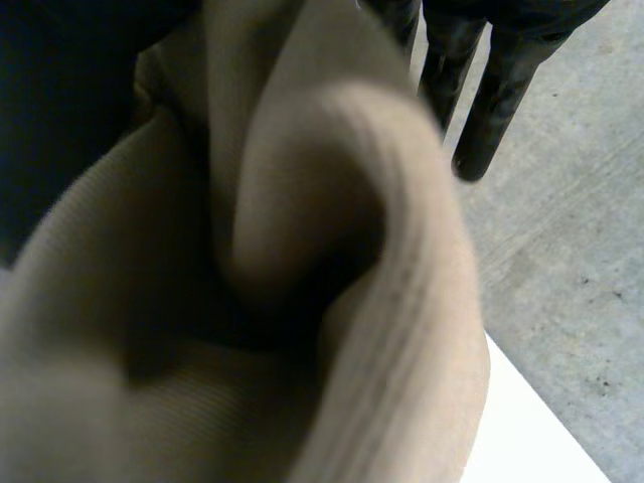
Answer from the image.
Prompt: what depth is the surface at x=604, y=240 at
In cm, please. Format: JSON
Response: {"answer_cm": 54}

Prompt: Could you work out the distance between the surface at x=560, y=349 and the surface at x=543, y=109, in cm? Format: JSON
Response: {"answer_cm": 36}

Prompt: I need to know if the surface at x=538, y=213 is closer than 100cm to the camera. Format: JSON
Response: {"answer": true}

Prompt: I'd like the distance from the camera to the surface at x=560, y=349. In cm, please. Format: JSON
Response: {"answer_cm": 55}

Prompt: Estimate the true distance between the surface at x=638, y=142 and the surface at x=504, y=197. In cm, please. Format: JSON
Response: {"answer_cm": 18}

